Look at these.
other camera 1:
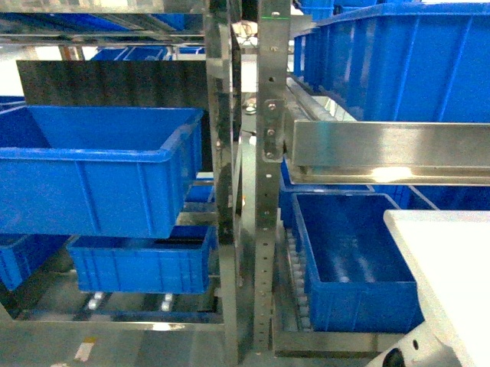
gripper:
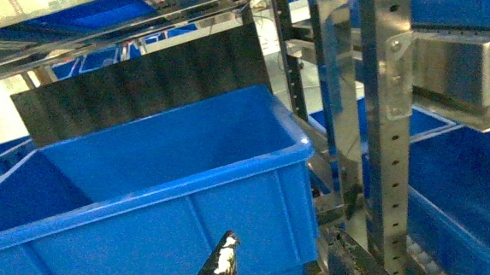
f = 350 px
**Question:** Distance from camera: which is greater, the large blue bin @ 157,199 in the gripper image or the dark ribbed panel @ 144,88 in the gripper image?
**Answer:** That's the dark ribbed panel.

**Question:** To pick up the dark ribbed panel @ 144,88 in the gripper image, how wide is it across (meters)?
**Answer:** I'd estimate 0.11 m.

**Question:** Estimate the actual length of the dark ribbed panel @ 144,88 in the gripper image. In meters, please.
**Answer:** around 0.48 m

